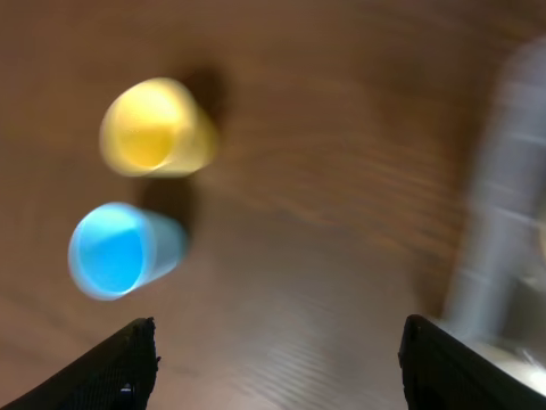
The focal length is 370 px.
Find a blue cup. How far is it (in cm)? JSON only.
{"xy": [126, 249], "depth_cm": 36.5}
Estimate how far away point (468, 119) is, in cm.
33.2
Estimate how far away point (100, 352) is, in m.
0.08
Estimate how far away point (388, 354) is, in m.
0.33
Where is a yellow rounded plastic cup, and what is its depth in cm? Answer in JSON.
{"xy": [157, 129], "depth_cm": 36.6}
